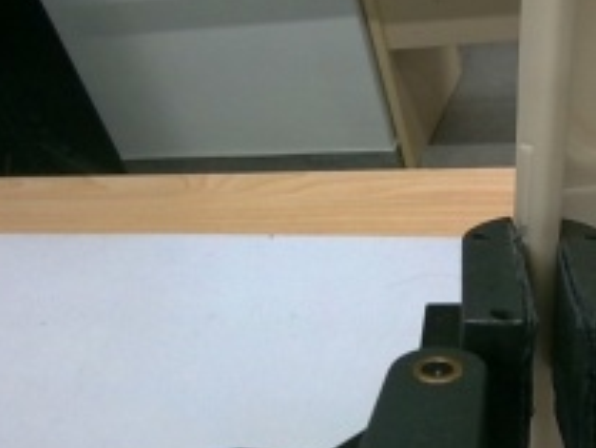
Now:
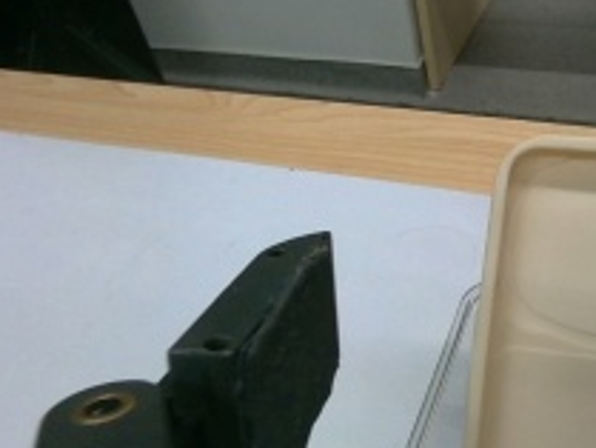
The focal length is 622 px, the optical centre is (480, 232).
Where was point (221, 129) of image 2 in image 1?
[196, 210]
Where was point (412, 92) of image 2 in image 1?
hidden
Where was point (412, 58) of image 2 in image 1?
[386, 142]
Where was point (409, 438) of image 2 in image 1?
out of view
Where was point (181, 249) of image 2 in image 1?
[158, 328]
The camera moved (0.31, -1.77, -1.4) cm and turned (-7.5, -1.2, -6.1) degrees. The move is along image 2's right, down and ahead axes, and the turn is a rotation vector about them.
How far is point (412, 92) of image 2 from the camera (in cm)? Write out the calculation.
In image 1: hidden, so can't triangulate
Depth ≈ 154.3 cm
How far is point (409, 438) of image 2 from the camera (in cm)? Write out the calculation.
In image 1: out of view, so can't triangulate
Depth ≈ 22.5 cm
